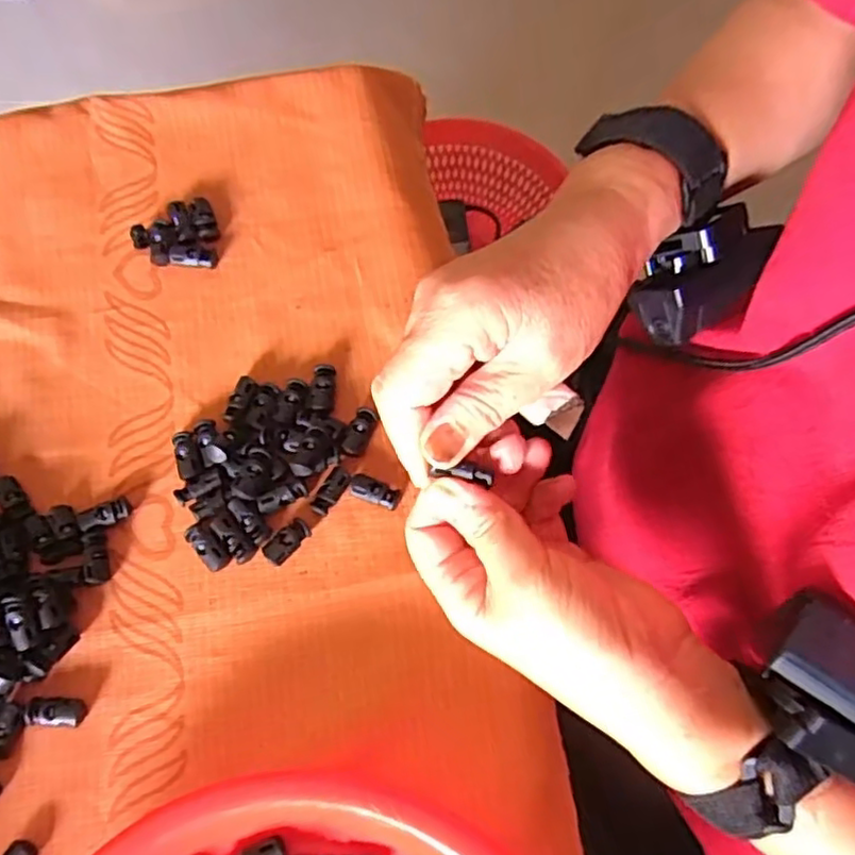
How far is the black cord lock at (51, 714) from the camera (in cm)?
34.6
